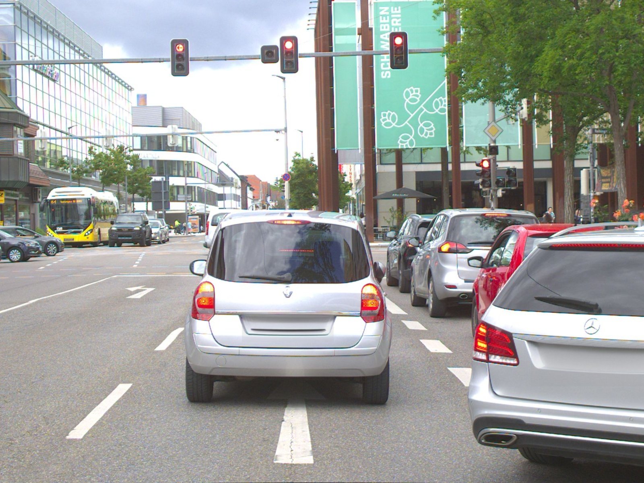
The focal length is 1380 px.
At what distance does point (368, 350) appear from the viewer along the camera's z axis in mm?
10686

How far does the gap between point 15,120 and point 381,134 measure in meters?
21.6

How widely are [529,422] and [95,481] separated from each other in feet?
8.30

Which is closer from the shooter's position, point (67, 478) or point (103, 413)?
point (67, 478)

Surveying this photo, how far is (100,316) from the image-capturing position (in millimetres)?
20270

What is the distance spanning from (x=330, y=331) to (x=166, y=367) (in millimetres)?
3434

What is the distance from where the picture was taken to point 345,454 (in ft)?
29.2

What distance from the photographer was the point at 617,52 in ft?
81.8

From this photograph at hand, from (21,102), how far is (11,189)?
4906 mm

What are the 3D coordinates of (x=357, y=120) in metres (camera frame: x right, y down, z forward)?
(1.79, -5.99, 68.78)

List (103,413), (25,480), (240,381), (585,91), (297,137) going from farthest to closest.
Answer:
(297,137) > (585,91) > (240,381) > (103,413) > (25,480)

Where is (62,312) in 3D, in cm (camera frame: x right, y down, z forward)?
(-398, 109, 2118)

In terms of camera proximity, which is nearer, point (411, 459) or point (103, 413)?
point (411, 459)

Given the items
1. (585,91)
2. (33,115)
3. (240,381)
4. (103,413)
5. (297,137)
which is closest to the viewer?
(103,413)

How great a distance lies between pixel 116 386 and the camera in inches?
480

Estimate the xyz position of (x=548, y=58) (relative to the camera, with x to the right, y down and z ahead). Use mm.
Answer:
(4481, -3590, 27323)

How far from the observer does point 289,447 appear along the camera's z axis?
9.17 meters

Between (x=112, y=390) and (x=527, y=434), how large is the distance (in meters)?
5.51

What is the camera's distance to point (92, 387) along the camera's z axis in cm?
1213

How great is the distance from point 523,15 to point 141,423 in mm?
19117

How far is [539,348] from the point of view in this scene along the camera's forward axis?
7344mm

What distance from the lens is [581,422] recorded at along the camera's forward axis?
23.3 ft
